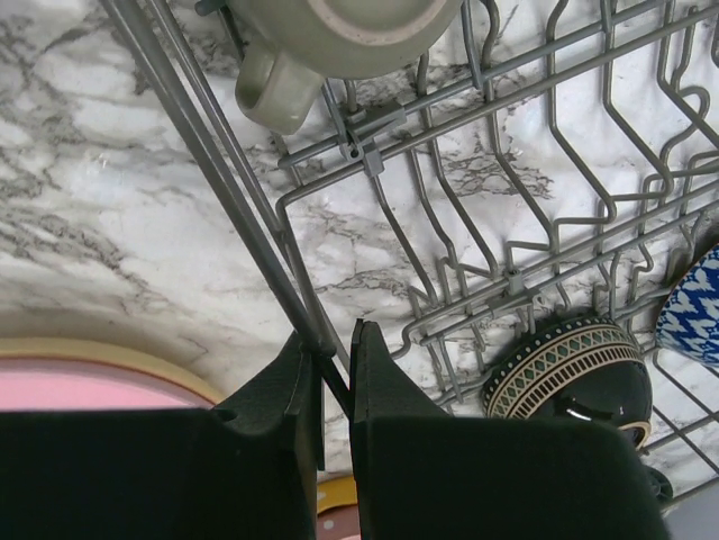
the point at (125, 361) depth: 0.176 m
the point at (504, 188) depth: 0.219 m
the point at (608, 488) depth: 0.030 m
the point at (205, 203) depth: 0.176 m
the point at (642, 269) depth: 0.289 m
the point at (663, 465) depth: 0.529 m
